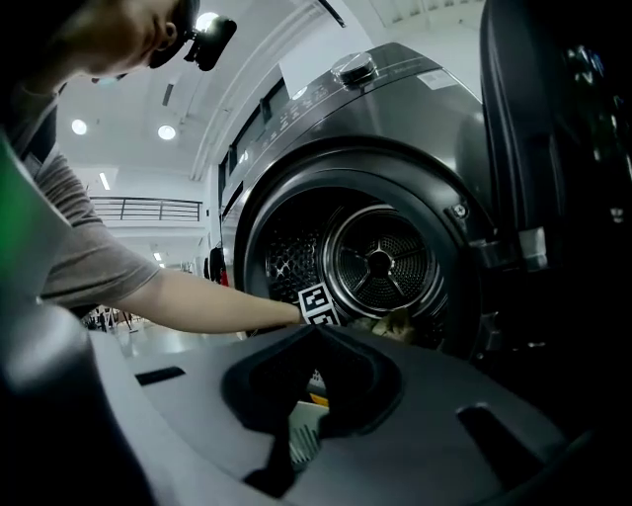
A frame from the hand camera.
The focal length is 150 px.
- What is the distance between the camera and point <451, 252>? Say it as you would aloud.
- one hundred seven millimetres
- Tell me the distance between point <234, 131> and point <246, 180>. Say it as you would aloud.
- four thousand six hundred ninety-six millimetres
- Of point <229, 234> and point <406, 240>, which sits deeper in the scene?
- point <406, 240>
- Let me know the depth of point <234, 131>. Say it as you would aloud.
- three thousand one hundred forty millimetres
